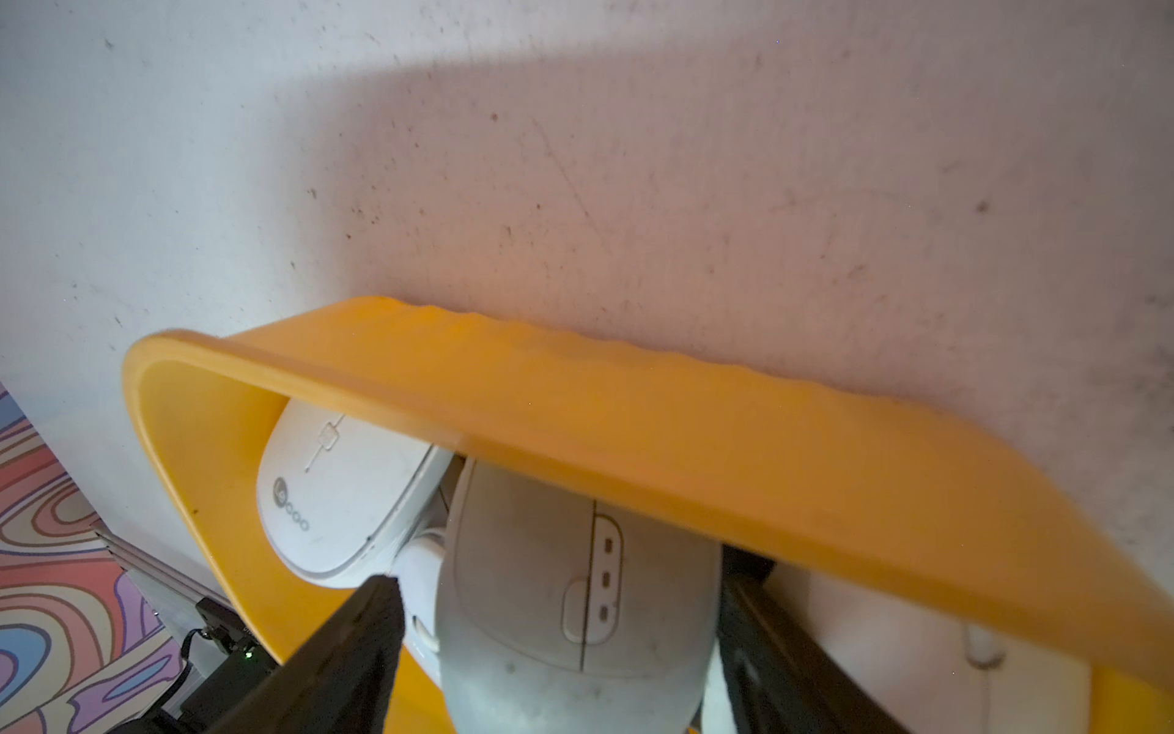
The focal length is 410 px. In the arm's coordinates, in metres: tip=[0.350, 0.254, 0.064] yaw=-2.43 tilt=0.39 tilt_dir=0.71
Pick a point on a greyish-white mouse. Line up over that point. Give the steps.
Greyish-white mouse: pixel (572, 611)
Going straight down, the gripper lands at: (577, 601)
Gap right in the picture ≈ 0.002 m
Gap up in the picture ≈ 0.008 m (measured parallel to the ground, though from here the point appears below the landing spot)
Picture right, in the arm's axes = (cos(yaw), sin(yaw)) = (cos(-2.43), sin(-2.43)) = (-0.757, -0.653)
Picture up, in the arm's axes = (-sin(yaw), cos(yaw)) = (0.653, -0.757)
Move = gap right × picture right + gap up × picture up = 0.002 × (-0.757, -0.653) + 0.008 × (0.653, -0.757) = (0.004, -0.007) m
Goal = tip + move = (0.350, 0.254) + (0.004, -0.007) = (0.354, 0.247) m
Distance to move = √(0.004² + (-0.007)²) = 0.008 m
Lined up to begin with (within 0.02 m)? 0.008 < 0.02, so yes
